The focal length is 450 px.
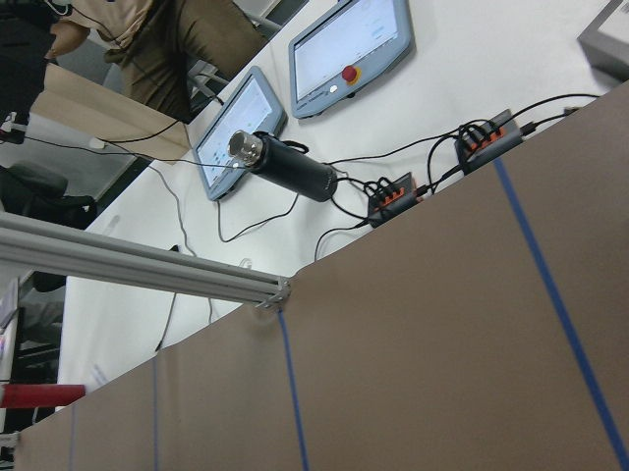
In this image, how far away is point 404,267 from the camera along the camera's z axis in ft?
2.051

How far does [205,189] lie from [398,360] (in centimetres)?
77.7

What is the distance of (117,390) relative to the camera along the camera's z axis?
110.4 centimetres

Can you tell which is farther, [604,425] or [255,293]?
[255,293]

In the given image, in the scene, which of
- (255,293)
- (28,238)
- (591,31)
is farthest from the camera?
(255,293)

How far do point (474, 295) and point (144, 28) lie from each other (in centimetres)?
146.1

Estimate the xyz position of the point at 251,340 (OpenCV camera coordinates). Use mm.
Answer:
(-114, 192, 810)

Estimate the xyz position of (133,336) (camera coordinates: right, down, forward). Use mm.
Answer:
(-535, 301, 1334)

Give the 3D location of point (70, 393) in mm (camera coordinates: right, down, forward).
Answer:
(-730, 479, 1349)

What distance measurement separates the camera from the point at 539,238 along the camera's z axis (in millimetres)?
511

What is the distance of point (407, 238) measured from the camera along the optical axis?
63.1 cm

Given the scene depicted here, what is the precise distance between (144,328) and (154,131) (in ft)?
1.819

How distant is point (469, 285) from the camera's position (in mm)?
555

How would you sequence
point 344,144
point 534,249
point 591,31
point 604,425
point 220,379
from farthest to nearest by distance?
1. point 344,144
2. point 220,379
3. point 591,31
4. point 534,249
5. point 604,425

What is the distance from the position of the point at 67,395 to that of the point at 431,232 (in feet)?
4.108

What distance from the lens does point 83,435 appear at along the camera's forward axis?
1174 millimetres

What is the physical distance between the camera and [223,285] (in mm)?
679

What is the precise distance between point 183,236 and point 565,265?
39.64 inches

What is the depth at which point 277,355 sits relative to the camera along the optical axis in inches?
29.73

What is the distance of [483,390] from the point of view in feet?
1.695

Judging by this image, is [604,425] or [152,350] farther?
[152,350]

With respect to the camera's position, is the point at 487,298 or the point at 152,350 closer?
the point at 487,298

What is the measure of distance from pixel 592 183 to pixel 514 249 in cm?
10.6
